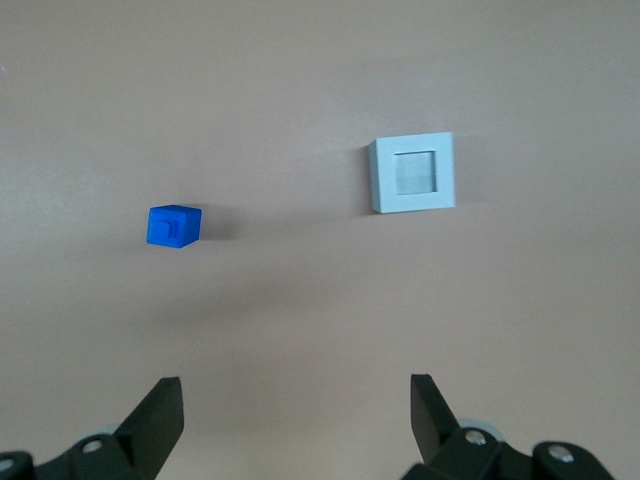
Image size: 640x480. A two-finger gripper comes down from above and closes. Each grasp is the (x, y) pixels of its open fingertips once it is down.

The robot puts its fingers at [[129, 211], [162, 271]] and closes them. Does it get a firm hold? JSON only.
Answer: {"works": false, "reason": "slips"}

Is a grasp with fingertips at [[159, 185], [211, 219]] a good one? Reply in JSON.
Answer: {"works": false, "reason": "slips"}

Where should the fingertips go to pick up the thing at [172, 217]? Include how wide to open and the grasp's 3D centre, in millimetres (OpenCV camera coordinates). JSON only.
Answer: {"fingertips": [[142, 233], [205, 217]], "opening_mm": 87, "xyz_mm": [-197, -20, 503]}

